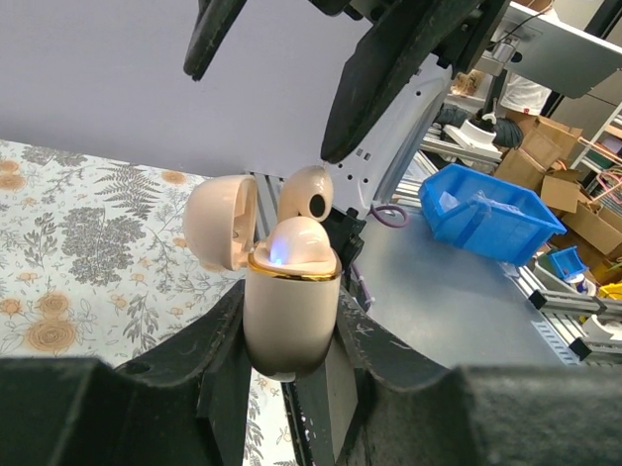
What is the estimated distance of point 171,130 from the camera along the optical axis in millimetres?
737

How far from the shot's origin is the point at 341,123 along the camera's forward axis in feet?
0.423

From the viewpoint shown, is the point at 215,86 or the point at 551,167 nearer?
the point at 215,86

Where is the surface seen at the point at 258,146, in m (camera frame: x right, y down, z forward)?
(-0.101, -0.162, 0.801)

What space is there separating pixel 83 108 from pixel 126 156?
10.4cm

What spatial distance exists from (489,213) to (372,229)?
0.220 metres

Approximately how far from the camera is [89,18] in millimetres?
605

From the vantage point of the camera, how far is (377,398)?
0.054m

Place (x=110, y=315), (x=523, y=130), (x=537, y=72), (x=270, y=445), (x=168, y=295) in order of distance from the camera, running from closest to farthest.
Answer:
(x=270, y=445)
(x=110, y=315)
(x=168, y=295)
(x=537, y=72)
(x=523, y=130)

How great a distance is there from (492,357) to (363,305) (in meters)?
0.204

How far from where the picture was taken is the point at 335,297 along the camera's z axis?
0.096 m

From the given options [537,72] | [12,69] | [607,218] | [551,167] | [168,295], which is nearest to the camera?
[168,295]

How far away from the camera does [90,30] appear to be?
2.015 ft

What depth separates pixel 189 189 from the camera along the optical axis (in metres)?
0.707

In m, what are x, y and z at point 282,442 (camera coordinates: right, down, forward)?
(-0.028, 0.204, 0.408)

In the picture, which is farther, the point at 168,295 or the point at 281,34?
the point at 281,34

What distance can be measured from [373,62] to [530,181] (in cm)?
331.3

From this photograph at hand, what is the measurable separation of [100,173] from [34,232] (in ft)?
0.561

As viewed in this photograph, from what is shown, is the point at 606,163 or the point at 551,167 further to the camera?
the point at 606,163

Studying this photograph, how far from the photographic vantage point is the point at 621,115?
384.3cm

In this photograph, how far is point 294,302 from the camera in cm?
9.0

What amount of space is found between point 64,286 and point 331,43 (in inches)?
21.73

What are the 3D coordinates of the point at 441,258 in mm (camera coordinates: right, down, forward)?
(243, 48, 807)
